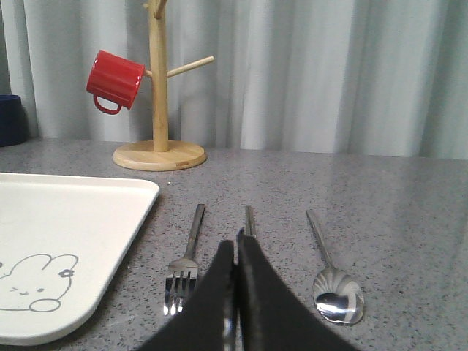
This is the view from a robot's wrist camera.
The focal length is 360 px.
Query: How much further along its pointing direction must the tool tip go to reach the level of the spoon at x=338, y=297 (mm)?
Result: Roughly 122 mm ahead of the tips.
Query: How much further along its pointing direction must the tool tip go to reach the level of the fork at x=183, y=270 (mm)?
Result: Roughly 136 mm ahead of the tips.
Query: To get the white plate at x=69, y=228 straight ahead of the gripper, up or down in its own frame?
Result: It's down.
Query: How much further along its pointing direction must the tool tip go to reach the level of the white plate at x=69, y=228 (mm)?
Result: Roughly 215 mm ahead of the tips.
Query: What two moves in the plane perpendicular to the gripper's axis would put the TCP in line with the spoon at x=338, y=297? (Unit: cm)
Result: Move 7.6 cm to the right and 11.6 cm down.
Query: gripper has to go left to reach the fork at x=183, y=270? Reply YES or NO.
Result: YES.
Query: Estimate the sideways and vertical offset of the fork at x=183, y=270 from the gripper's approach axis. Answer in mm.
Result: Aligning the claw with the fork at x=183, y=270 in the gripper's own frame takes 42 mm to the left and 102 mm down.
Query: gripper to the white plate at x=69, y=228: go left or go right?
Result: The answer is left.
